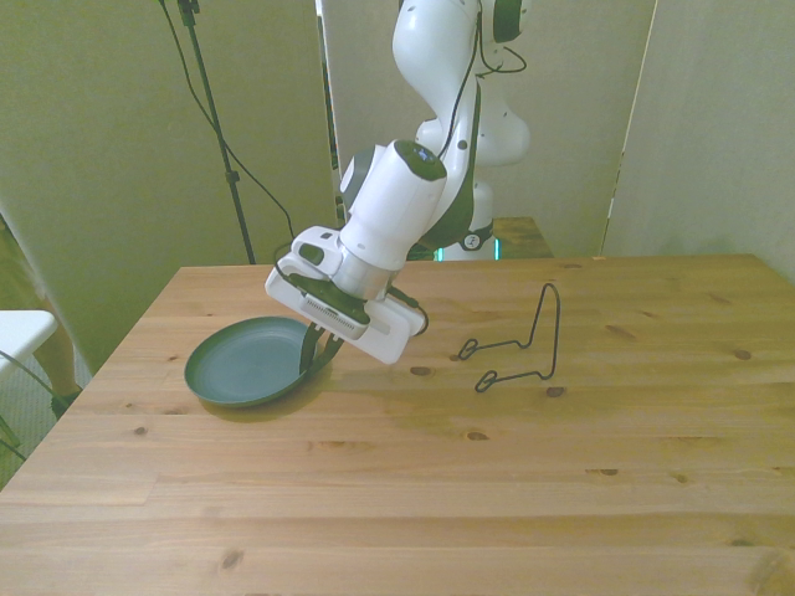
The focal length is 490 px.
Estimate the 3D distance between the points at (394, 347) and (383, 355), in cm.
2.1
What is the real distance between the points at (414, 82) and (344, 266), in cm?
30.9
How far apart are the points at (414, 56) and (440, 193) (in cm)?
23.9
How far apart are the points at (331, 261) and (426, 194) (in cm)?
13.7
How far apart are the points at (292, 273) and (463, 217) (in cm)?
23.1
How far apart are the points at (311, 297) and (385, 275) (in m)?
0.110
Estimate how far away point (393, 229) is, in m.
0.535
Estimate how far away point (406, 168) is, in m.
0.513
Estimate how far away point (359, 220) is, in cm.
54.7
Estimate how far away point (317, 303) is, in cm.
62.0
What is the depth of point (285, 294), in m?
0.625
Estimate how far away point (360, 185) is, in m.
0.574
